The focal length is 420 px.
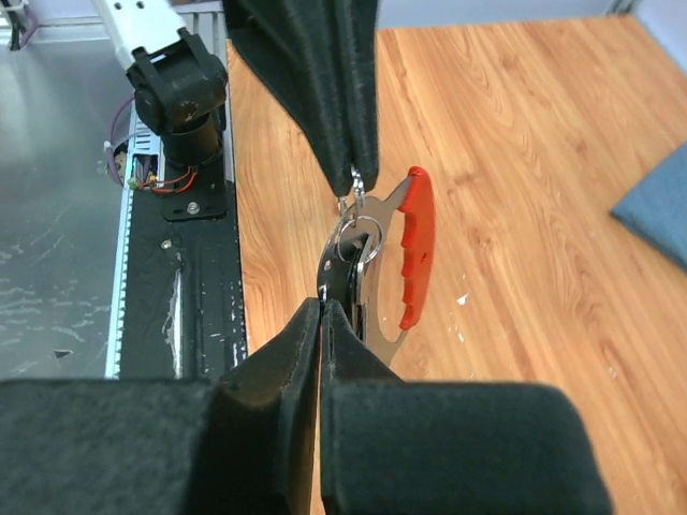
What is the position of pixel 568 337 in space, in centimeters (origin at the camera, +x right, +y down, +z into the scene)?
(23.5, 8.5, 42.6)

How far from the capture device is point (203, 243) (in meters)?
0.46

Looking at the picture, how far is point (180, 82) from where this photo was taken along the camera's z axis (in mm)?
389

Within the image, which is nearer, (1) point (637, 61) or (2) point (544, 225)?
(2) point (544, 225)

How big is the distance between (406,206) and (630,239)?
44.8cm

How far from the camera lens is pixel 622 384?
1.326ft

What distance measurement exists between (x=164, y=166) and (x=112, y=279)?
0.15 meters

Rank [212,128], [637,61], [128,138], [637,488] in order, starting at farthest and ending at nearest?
1. [637,61]
2. [128,138]
3. [212,128]
4. [637,488]

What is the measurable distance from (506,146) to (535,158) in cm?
4.0

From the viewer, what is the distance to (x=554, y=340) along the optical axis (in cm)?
42.4

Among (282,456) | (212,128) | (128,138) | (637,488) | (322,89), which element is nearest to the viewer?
(282,456)

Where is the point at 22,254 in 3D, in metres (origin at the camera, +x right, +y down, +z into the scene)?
(-0.338, 0.000, 0.439)

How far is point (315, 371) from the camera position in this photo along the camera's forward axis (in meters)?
0.09

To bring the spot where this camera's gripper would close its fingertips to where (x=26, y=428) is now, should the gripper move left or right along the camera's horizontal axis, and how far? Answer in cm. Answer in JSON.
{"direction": "left", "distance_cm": 1.7}

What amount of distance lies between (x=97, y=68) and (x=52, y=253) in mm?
312

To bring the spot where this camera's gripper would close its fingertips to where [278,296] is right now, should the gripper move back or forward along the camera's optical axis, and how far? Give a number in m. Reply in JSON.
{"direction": "forward", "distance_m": 0.284}

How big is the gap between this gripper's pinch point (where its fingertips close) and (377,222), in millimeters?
40

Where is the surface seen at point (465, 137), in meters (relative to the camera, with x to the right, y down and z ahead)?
(0.168, -0.157, 0.561)

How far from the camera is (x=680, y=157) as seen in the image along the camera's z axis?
53.5 centimetres

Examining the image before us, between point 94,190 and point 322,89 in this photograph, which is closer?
point 322,89

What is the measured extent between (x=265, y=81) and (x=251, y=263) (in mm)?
317

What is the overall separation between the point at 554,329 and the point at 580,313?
38 millimetres

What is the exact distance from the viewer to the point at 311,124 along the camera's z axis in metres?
0.13

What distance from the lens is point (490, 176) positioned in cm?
52.9

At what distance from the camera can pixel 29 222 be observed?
1.507 feet

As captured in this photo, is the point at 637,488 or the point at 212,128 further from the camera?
the point at 212,128

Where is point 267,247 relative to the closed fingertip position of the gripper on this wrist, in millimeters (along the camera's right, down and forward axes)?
(-73, -28, 312)
